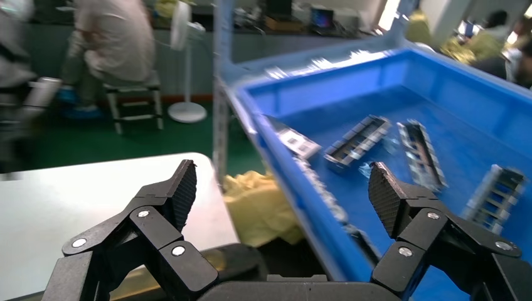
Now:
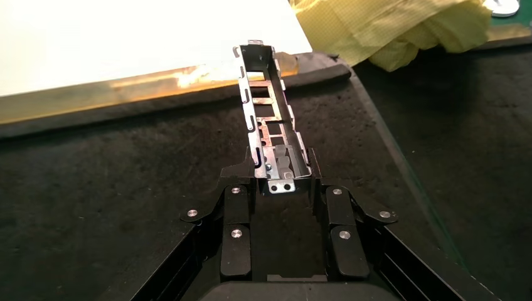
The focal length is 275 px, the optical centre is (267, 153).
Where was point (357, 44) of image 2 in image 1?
[268, 227]
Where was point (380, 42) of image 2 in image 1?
[282, 228]
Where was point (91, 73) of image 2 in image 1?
hidden
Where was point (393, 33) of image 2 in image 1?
[289, 223]
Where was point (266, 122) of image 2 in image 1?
out of view
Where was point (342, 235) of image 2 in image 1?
on the gripper
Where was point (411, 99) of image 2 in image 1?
[306, 268]
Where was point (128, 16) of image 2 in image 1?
[98, 210]
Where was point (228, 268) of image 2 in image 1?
on the gripper
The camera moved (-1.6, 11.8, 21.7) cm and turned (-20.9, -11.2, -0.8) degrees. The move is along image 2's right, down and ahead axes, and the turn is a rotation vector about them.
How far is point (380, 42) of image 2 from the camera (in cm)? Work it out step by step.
In image 1: (282, 228)
Lens distortion: small
Corrected for the turn = (282, 228) rotated by (20.9, 11.2, 0.8) degrees = (336, 127)
Shift in y = 127 − 42 = 85 px
Pixels from centre = 127 − 153 = -26 px
Depth = (focal length × move down − pixels from centre × move ahead) ÷ shift = (275 × 11.8 − (-26) × 21.7) ÷ 85 = (3245 − (-564.2)) ÷ 85 = 3809.2 ÷ 85 = 44.8 cm
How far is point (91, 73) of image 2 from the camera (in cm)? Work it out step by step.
In image 1: hidden, so can't triangulate
Depth by eye ≈ 38.9 cm
